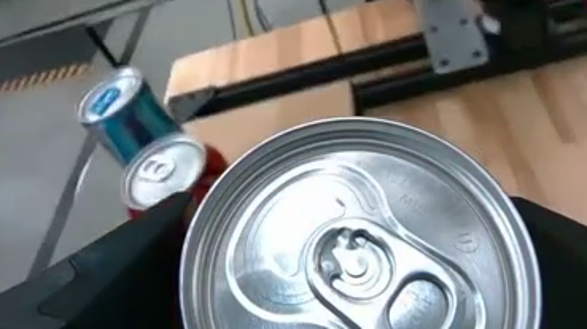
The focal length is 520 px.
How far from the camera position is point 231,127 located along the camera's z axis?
0.497 metres

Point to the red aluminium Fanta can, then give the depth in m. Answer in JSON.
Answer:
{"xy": [363, 266], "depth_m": 0.079}

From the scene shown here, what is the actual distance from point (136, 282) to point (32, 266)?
6.378 ft

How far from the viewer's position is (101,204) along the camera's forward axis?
186.2 centimetres

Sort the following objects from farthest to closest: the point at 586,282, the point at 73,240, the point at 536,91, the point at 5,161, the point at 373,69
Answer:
the point at 5,161
the point at 73,240
the point at 373,69
the point at 536,91
the point at 586,282

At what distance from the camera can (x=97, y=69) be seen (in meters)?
2.529

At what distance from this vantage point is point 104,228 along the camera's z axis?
1772 millimetres

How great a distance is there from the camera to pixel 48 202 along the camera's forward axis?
1.976m

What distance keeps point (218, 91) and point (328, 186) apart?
51.1cm

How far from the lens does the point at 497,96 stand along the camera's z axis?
465 millimetres

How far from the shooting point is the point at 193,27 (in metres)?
2.487

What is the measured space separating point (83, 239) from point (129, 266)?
6.071 feet

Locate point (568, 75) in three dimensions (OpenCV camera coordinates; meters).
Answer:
(0.247, -0.080, 0.452)

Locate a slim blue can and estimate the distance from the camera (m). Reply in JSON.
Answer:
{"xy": [120, 110], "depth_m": 0.337}

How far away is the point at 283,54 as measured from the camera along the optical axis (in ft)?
2.017

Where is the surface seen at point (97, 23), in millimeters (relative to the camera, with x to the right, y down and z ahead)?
(-1108, -803, 2879)

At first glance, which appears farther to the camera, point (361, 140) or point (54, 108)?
point (54, 108)

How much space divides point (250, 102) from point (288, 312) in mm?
505

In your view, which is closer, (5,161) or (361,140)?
(361,140)
